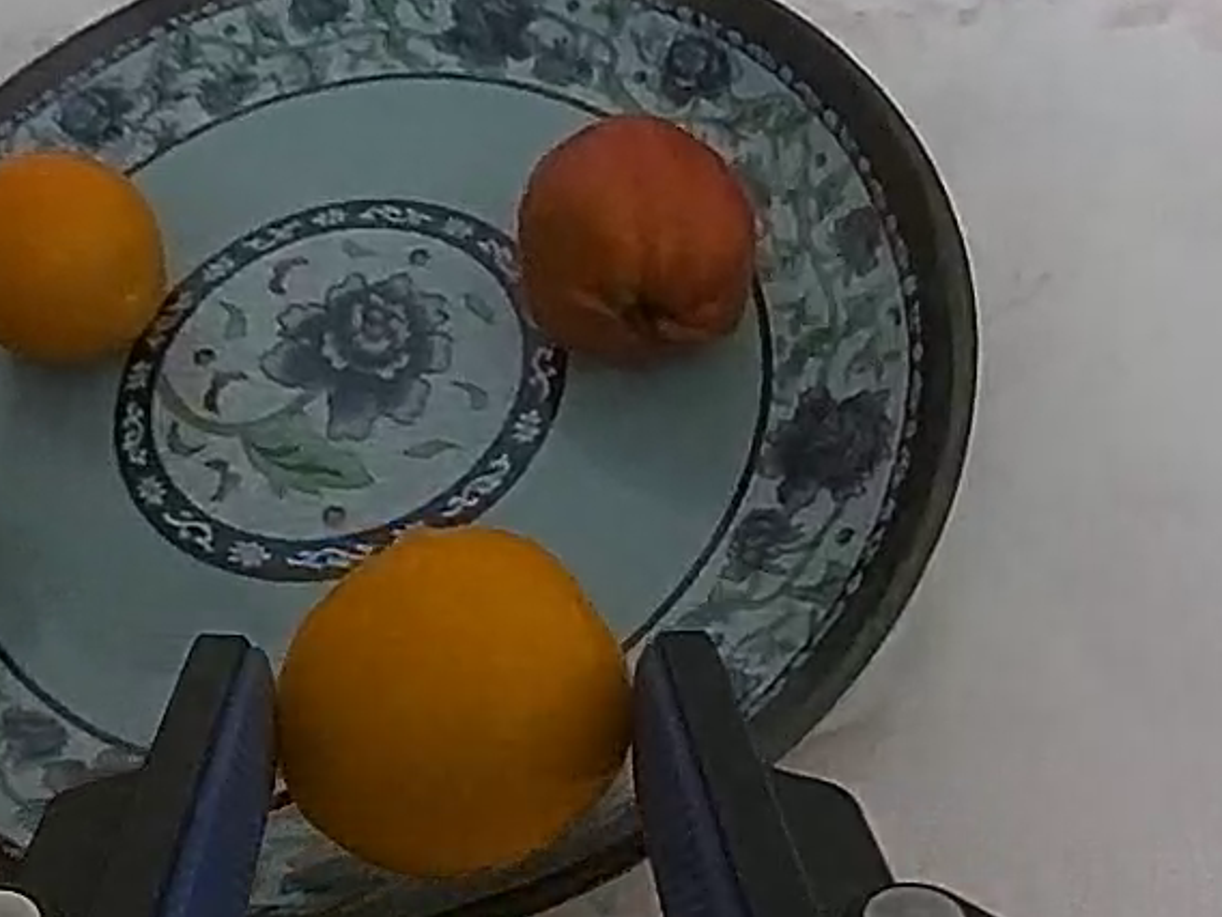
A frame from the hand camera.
<question>When you look at this picture and think about how far things are from the camera, which would you say is nearer, the orange at (452, 687) or the blue patterned plate at (332, 123)?</question>
<answer>the orange</answer>
<question>2 inches of clearance, enough for the orange at (452, 687)? Reply YES or NO.</question>
<answer>YES</answer>
